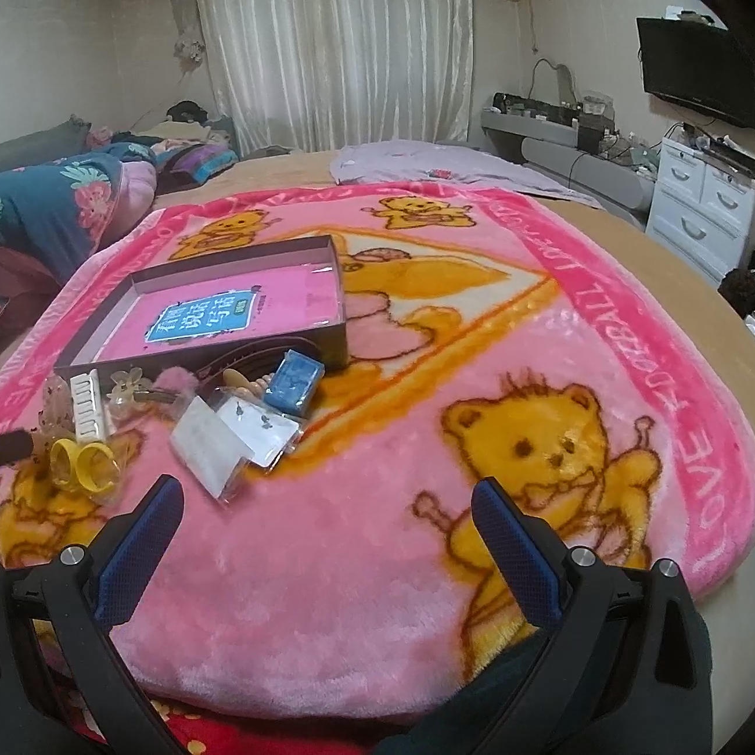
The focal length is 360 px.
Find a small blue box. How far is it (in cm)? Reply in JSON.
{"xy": [296, 378], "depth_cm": 25.2}
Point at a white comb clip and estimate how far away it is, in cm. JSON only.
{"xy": [86, 399], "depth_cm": 25.1}
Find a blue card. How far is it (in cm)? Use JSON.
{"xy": [229, 310], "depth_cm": 38.2}
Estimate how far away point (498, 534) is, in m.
0.087
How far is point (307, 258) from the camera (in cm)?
45.6
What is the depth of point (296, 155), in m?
1.434
